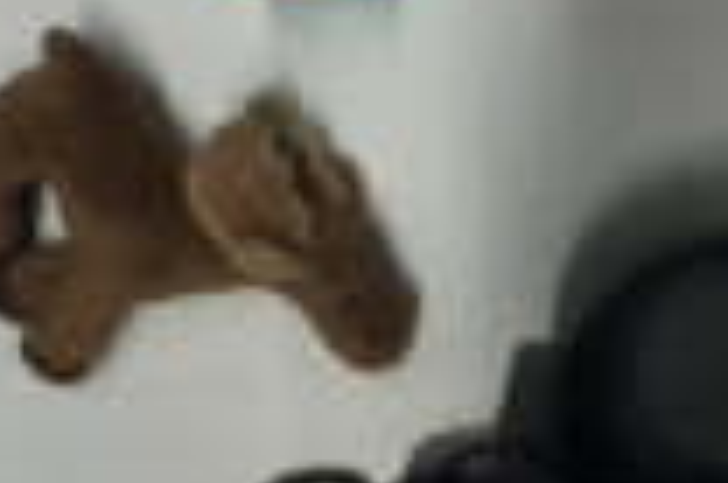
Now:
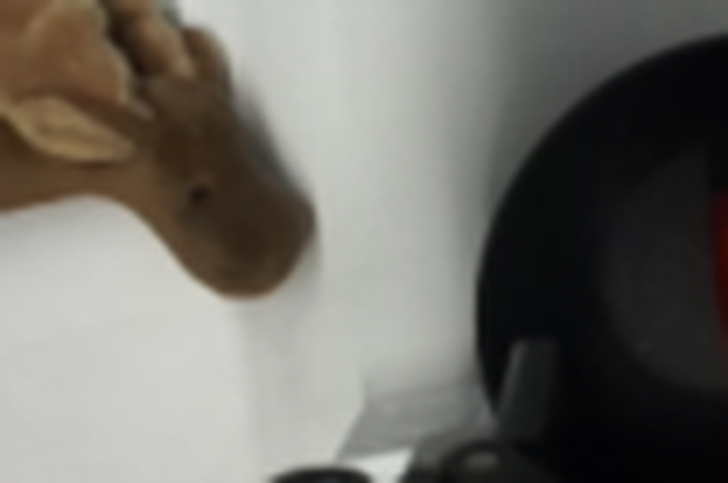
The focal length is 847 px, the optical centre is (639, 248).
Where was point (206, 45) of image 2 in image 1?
[351, 173]
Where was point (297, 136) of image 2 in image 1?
[413, 243]
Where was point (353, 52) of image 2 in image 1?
[462, 185]
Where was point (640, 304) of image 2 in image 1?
[664, 389]
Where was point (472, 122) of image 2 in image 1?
[548, 243]
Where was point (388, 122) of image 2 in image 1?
[483, 238]
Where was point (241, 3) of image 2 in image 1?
[380, 142]
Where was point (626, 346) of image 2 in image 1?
[650, 419]
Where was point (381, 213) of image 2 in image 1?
[471, 304]
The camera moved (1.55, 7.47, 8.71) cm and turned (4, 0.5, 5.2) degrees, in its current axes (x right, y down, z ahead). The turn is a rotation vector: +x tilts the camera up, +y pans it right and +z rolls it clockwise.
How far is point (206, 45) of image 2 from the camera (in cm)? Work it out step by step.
Same point in image 1: (351, 173)
Lens distortion: small
With the camera's turn undone = (351, 173) rotated by (-4, -0.5, -5.2) degrees = (341, 259)
Parallax in y = 259 - 45 = 214 px
Pixels from centre = 259 - 248 = 11 px
Depth = (focal length × move down - pixels from centre × move ahead) / parallax = (847 × 7.47 - 11 × 8.71) / 214 = (6327.09 - 95.81) / 214 = 6231.28 / 214 = 29.1 cm
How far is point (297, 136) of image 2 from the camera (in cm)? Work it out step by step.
Same point in image 1: (413, 243)
Lens distortion: small
With the camera's turn undone = (413, 243) rotated by (-4, -0.5, -5.2) degrees = (408, 323)
Parallax in y = 323 - 136 = 187 px
Pixels from centre = 323 - 248 = 75 px
Depth = (focal length × move down - pixels from centre × move ahead) / parallax = (847 × 7.47 - 75 × 8.71) / 187 = (6327.09 - 653.25) / 187 = 5673.84 / 187 = 30.3 cm
